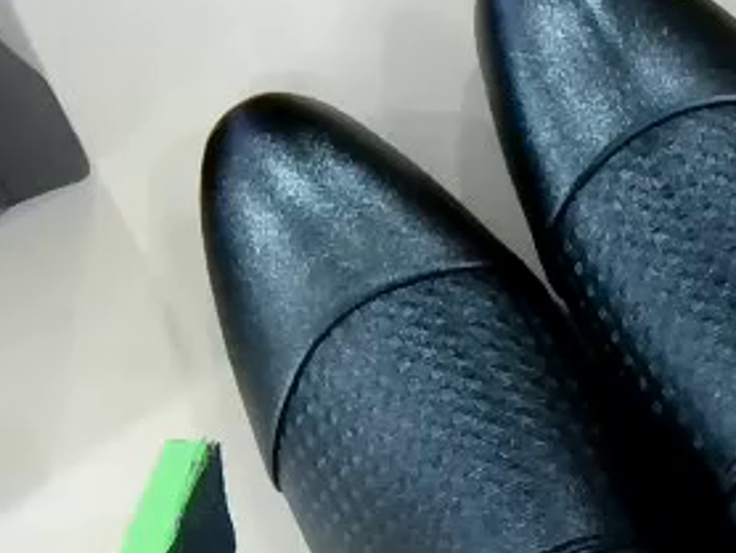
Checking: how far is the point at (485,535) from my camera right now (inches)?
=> From where the picture was taken, the point at (485,535) is about 7.2 in away.
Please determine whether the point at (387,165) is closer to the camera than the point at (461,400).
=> No.
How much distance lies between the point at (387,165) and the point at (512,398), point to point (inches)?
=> The straight-line distance between the point at (387,165) and the point at (512,398) is 2.7 in.
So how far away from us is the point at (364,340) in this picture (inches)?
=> From the viewpoint of this photo, the point at (364,340) is 8.4 in away.
